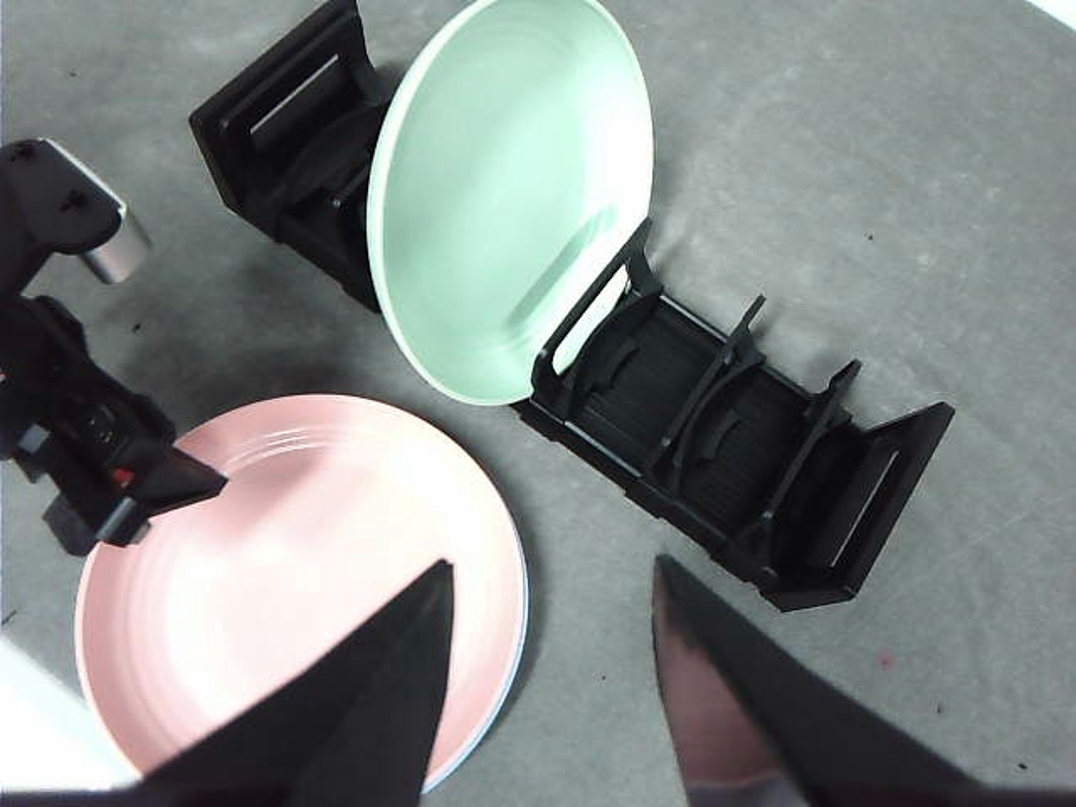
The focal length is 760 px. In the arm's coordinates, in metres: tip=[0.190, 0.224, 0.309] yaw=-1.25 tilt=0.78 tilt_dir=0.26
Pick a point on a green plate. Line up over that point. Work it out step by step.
Green plate: pixel (505, 194)
Spot straight below the gripper: (508, 680)
Gap right in the picture ≈ -0.012 m
Gap up in the picture ≈ 0.231 m
Picture right, in the arm's axes = (cos(yaw), sin(yaw)) = (cos(-1.25), sin(-1.25)) = (0.315, -0.949)
Picture up, in the arm's axes = (-sin(yaw), cos(yaw)) = (0.949, 0.315)
Move = gap right × picture right + gap up × picture up = -0.012 × (0.315, -0.949) + 0.231 × (0.949, 0.315) = (0.215, 0.084) m
Goal = tip + move = (0.190, 0.224) + (0.215, 0.084) = (0.405, 0.308) m
Distance to move = √(0.215² + 0.084²) = 0.231 m
Lined up before moving (within 0.02 m)? 0.231 ≥ 0.02, so no
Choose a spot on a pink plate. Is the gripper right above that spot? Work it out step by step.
Pink plate: pixel (288, 580)
Spot straight below the gripper: (508, 680)
Gap right in the picture ≈ -0.113 m
Gap up in the picture ≈ 0.047 m
Picture right, in the arm's axes = (cos(yaw), sin(yaw)) = (cos(-1.25), sin(-1.25)) = (0.315, -0.949)
Picture up, in the arm's axes = (-sin(yaw), cos(yaw)) = (0.949, 0.315)
Move = gap right × picture right + gap up × picture up = -0.113 × (0.315, -0.949) + 0.047 × (0.949, 0.315) = (0.009, 0.122) m
Goal = tip + move = (0.190, 0.224) + (0.009, 0.122) = (0.199, 0.346) m
Distance to move = √(0.009² + 0.122²) = 0.122 m
Lined up (within 0.02 m)? 0.122 ≥ 0.02, so no
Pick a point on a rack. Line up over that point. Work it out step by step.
Rack: pixel (725, 421)
Spot straight below the gripper: (508, 680)
Gap right in the picture ≈ 0.121 m
Gap up in the picture ≈ 0.144 m
Picture right, in the arm's axes = (cos(yaw), sin(yaw)) = (cos(-1.25), sin(-1.25)) = (0.315, -0.949)
Picture up, in the arm's axes = (-sin(yaw), cos(yaw)) = (0.949, 0.315)
Move = gap right × picture right + gap up × picture up = 0.121 × (0.315, -0.949) + 0.144 × (0.949, 0.315) = (0.175, -0.069) m
Goal = tip + move = (0.190, 0.224) + (0.175, -0.069) = (0.365, 0.155) m
Distance to move = √(0.175² + (-0.069)²) = 0.188 m
Lined up before moving (within 0.02 m)? 0.188 ≥ 0.02, so no
